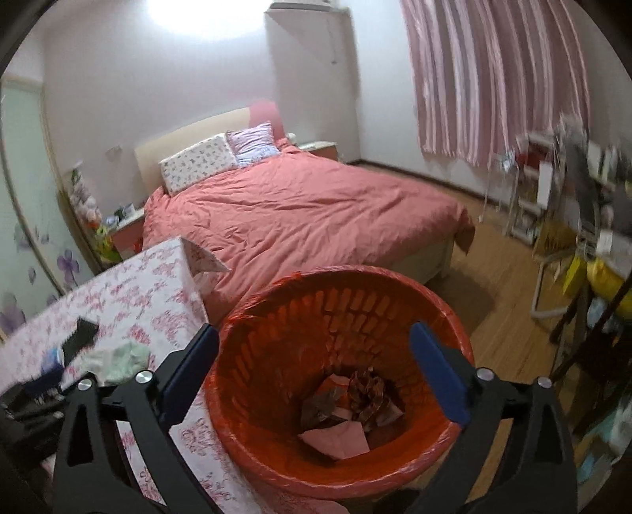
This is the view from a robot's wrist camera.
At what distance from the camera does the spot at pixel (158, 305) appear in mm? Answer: Approximately 301 millimetres
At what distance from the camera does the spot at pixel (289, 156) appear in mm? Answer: Approximately 1983 millimetres
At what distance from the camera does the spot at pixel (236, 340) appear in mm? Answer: Approximately 264 millimetres
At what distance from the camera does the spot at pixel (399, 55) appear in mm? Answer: Approximately 1791 millimetres
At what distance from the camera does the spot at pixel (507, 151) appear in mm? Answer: Approximately 1304 millimetres
